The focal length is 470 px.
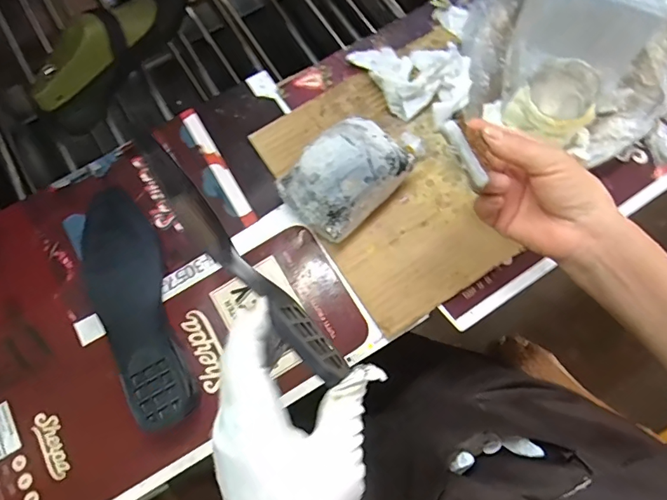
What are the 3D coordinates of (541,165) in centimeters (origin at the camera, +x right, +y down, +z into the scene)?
(14.8, -6.0, 33.1)

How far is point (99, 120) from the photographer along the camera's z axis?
555 mm

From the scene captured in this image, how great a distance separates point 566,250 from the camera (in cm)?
34.1

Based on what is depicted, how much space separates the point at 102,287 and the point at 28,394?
0.403ft

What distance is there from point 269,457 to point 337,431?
1.53 inches

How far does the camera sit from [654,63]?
48.9 centimetres

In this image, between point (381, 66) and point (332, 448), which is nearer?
point (332, 448)

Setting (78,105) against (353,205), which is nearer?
(353,205)

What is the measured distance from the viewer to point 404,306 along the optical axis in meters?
0.437

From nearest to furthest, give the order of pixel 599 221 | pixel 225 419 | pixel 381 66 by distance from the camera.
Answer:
pixel 225 419 < pixel 599 221 < pixel 381 66

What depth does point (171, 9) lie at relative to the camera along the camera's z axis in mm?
593

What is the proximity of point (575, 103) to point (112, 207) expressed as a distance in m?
0.469

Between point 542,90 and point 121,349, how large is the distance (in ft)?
1.551

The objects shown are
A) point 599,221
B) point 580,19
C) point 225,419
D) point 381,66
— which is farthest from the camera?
point 381,66

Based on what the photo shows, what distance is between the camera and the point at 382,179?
0.422m

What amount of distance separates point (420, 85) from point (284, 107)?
0.487 ft

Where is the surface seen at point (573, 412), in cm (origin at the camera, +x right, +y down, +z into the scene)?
(22.8, 15.5, 44.3)

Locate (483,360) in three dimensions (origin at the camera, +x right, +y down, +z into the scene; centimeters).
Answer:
(18.8, 13.9, 58.8)

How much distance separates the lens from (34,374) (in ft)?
1.454

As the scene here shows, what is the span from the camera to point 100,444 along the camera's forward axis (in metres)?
0.425

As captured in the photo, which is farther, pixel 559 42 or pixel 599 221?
pixel 559 42

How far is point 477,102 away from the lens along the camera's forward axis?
0.505 meters

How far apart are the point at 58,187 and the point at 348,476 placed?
0.438 metres
